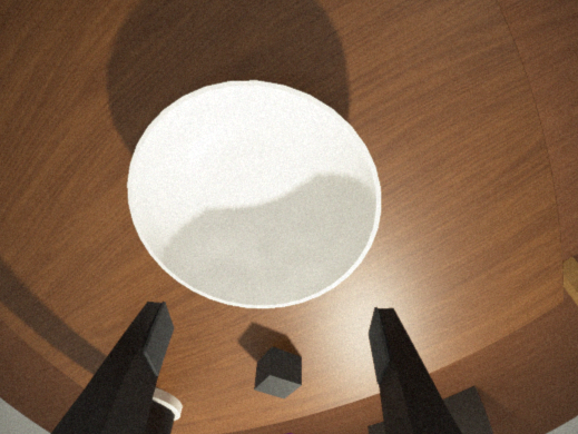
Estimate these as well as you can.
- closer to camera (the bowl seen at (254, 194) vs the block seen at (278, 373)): The bowl.
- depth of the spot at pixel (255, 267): 27 centimeters.
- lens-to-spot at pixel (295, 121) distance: 22 centimeters.
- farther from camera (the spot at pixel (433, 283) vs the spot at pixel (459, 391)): The spot at pixel (459, 391).
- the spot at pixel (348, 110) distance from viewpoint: 23 centimeters.
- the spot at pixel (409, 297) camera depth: 32 centimeters.
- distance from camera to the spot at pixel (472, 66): 20 centimeters.
